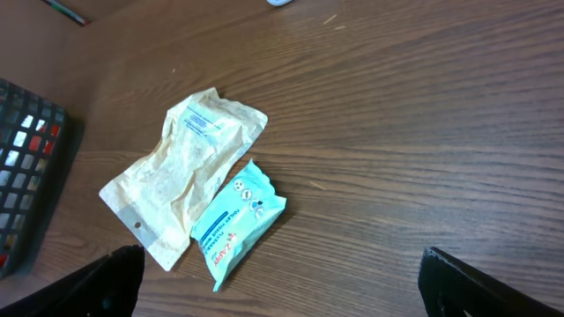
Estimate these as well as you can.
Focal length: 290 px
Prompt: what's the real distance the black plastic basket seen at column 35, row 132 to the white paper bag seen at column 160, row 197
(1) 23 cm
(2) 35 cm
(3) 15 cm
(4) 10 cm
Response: (2) 35 cm

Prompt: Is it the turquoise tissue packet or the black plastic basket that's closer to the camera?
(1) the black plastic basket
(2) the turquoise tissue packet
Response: (2) the turquoise tissue packet

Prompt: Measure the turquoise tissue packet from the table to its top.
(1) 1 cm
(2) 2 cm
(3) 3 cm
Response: (3) 3 cm

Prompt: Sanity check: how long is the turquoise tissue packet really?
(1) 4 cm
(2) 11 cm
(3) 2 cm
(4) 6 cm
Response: (2) 11 cm

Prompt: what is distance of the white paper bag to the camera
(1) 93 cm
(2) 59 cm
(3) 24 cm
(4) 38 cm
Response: (4) 38 cm

